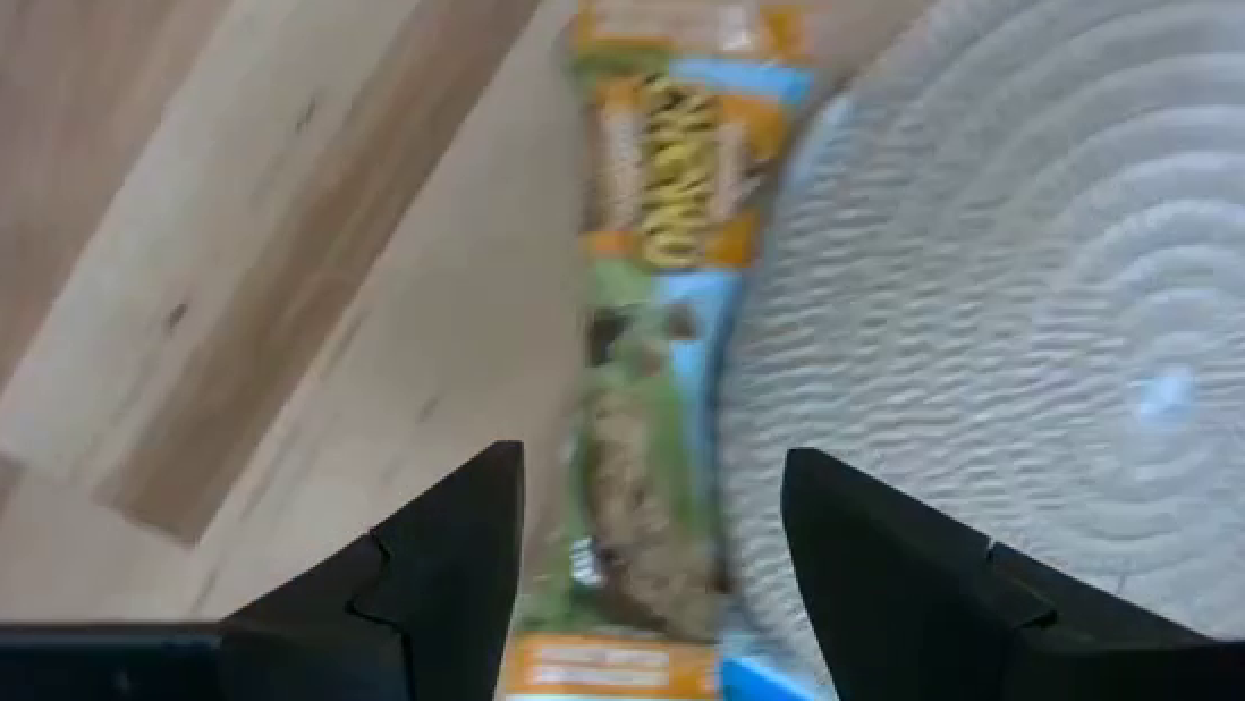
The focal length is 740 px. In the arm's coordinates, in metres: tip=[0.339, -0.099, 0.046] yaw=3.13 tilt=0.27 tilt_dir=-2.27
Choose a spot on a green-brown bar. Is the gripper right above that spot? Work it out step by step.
Green-brown bar: at (651, 350)
Spot straight below the gripper: (632, 439)
Error right in the picture ≈ 0.004 m
Error up in the picture ≈ 0.016 m
Picture right, in the arm's axes = (cos(yaw), sin(yaw)) = (cos(3.13), sin(3.13)) = (-1.000, 0.012)
Picture up, in the arm's axes = (-sin(yaw), cos(yaw)) = (-0.012, -1.000)
Move = error right * picture right + error up * picture up = 0.004 * (-1.000, 0.012) + 0.016 * (-0.012, -1.000) = (-0.004, -0.016) m
New position = tip + move = (0.339, -0.099) + (-0.004, -0.016) = (0.335, -0.115) m
Distance to move = sqrt((-0.004)^2 + (-0.016)^2) = 0.016 m
Lined up (within 0.02 m)? 0.016 < 0.02, so yes
